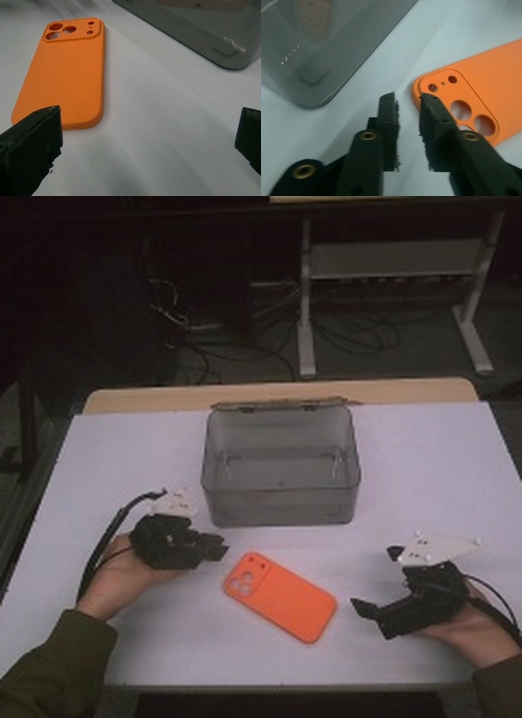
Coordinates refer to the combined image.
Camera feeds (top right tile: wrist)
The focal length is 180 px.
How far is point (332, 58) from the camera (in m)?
0.16
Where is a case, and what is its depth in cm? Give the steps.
Location: (498, 100)
Endpoints: (478, 55), (508, 138)
Apparent span = sqrt((508 - 478)^2 + (138 - 55)^2) = 88 px
Physical span: about 8.0 cm
Depth = focal length * physical span / apparent span = 180 * 8.0 / 88 = 16.4 cm
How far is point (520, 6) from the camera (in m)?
0.24
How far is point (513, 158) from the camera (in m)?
0.14
